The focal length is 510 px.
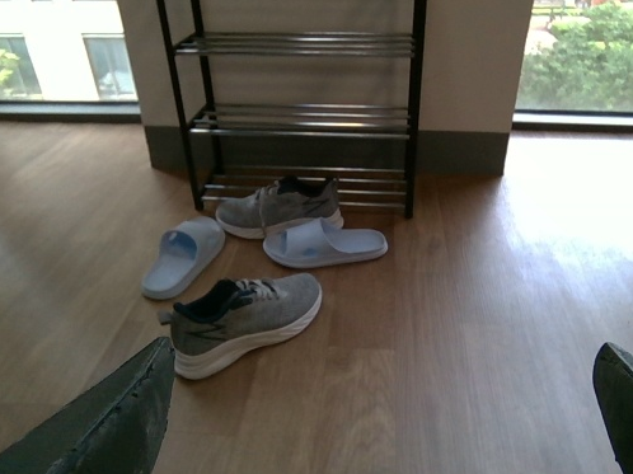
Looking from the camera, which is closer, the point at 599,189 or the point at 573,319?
the point at 573,319

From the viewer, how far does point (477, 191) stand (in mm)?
1252

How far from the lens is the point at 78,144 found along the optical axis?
1618mm

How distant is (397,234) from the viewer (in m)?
1.092

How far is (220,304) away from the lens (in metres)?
0.758

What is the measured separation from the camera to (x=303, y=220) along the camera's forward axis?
1.061m

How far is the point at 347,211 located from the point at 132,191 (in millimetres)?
555

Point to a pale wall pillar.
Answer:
(469,34)

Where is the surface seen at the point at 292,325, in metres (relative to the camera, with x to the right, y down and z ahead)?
(-0.036, 0.141, 0.806)

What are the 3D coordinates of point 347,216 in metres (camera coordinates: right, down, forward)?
(0.073, -0.047, 1.166)

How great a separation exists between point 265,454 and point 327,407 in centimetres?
10.8

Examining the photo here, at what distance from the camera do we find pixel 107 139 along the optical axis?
1.641 metres

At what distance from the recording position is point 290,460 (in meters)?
0.653

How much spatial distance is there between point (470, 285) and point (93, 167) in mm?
1093

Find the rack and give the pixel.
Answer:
(300, 70)

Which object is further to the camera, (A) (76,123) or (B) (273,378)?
(A) (76,123)

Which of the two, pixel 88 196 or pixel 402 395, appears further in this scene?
pixel 88 196

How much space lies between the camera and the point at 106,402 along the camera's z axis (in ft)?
0.261

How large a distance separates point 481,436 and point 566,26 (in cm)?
146.6
